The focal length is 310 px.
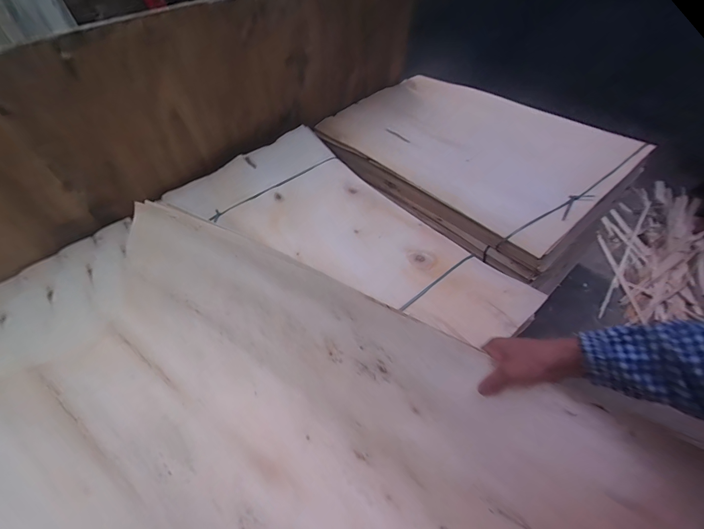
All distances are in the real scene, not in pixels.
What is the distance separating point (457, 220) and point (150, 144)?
1178 mm

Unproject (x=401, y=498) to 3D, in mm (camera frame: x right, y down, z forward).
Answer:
(91, 425, 568)

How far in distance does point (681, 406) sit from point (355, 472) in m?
0.523

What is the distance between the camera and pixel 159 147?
118.0 cm

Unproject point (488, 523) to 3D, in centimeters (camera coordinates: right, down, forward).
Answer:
(20.5, 38.9, 47.0)

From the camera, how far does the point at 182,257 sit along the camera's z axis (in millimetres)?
847

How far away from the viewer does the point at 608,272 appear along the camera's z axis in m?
1.868

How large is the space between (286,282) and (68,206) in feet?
3.280

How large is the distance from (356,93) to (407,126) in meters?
0.368

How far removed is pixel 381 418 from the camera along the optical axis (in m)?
0.576

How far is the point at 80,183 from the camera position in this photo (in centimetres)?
109.6

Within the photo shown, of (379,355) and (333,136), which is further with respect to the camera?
(333,136)

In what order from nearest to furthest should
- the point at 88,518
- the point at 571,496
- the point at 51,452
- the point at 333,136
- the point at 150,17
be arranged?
the point at 571,496, the point at 88,518, the point at 51,452, the point at 150,17, the point at 333,136

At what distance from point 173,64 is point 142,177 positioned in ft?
1.436

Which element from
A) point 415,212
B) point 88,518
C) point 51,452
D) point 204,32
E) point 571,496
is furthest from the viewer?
point 415,212

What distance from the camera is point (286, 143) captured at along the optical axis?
56.02 inches

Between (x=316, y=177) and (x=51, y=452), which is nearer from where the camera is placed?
(x=51, y=452)

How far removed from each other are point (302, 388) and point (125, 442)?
38.7cm

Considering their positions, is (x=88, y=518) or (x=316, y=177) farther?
(x=316, y=177)

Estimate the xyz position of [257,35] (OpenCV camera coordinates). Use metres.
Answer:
(-0.345, -0.832, 1.137)

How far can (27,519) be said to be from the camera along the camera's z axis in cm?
47.5

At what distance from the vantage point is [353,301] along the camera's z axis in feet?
1.932

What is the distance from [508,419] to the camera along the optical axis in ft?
1.432
